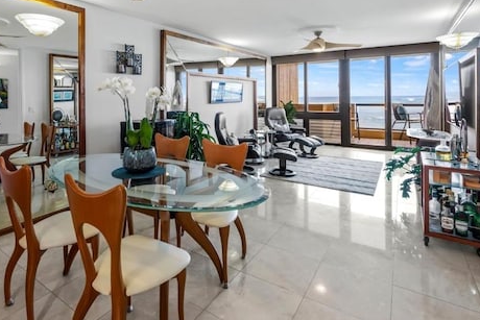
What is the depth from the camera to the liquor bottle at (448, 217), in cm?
235.5
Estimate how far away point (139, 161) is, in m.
2.070
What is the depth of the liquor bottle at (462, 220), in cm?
230.9
